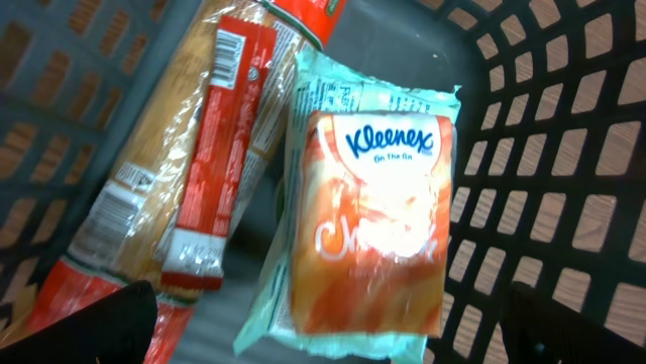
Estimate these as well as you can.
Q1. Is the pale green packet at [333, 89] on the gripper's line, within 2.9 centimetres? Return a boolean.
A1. false

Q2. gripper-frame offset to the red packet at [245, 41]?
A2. left: 1.8 inches, up: 2.5 inches, forward: 5.4 inches

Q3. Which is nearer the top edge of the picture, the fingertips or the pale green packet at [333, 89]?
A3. the pale green packet at [333, 89]

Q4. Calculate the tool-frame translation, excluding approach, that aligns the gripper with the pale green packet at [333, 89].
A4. right: 0.2 inches, up: 1.9 inches

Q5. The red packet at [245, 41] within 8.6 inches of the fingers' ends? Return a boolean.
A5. true

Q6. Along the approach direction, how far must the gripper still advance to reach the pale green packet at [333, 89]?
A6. 2.5 inches

